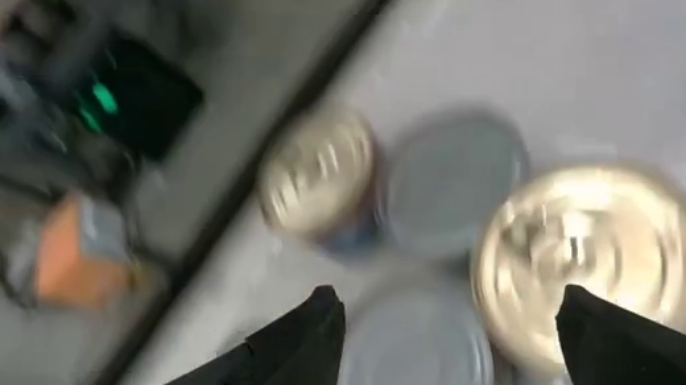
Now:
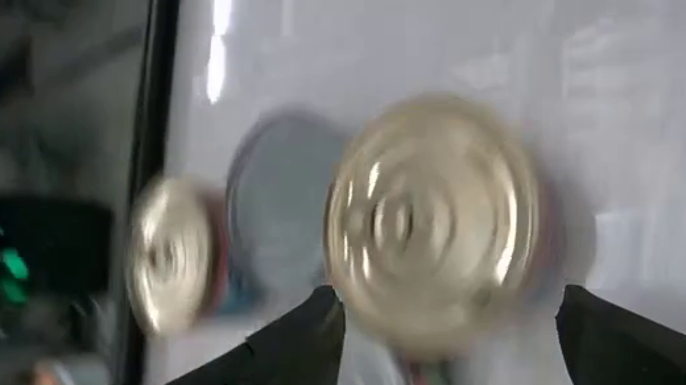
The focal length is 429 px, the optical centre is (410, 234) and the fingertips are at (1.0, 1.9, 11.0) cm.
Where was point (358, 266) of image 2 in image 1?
[500, 277]
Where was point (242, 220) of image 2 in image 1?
[397, 184]
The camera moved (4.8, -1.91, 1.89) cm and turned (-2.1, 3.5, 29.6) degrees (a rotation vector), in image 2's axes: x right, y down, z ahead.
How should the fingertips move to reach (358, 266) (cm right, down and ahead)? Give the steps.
In image 1: (500, 277)
Lens distortion: small
With the camera's turn undone = (500, 277) rotated by (2.1, -3.5, -29.6) degrees = (479, 219)
Disparity in x = 479 - 358 = 121 px
Pixels from centre = 479 - 410 = 69 px
Depth = (focal length * move right - pixels from centre * move ahead) / disparity = (429 * 4.8 - 69 * 1.89) / 121 = (2059.2 - 130.41) / 121 = 1928.79 / 121 = 15.9 cm
Right of the camera = (x - centre x) * depth / focal length = (358 - 410) * 15.9 / 429 = -1.9 cm
Down from the camera = (y - centre y) * depth / focal length = (266 - 234) * 15.9 / 429 = 1.2 cm
From the fingertips = (right, down, depth) - fingertips = (-1.9, 1.2, 15.9) - (1.0, 1.9, 11.0) = (-2.9, -0.7, 4.9) cm
Between the fingers? no
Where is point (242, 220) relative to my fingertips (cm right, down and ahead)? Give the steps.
In image 1: (397, 184)
Lens distortion: small
With the camera's turn undone = (397, 184) rotated by (2.1, -3.5, -29.6) degrees = (344, 188)
Disparity in x = 344 - 242 = 102 px
Pixels from centre = 344 - 410 = -66 px
Depth = (focal length * move right - pixels from centre * move ahead) / disparity = (429 * 4.8 - (-66) * 1.89) / 102 = (2059.2 - (-124.74)) / 102 = 2183.94 / 102 = 21.4 cm
Right of the camera = (x - centre x) * depth / focal length = (242 - 410) * 21.4 / 429 = -8.4 cm
Down from the camera = (y - centre y) * depth / focal length = (220 - 234) * 21.4 / 429 = -0.7 cm
From the fingertips = (right, down, depth) - fingertips = (-8.4, -0.7, 21.4) - (1.0, 1.9, 11.0) = (-9.4, -2.6, 10.4) cm
Between the fingers? no
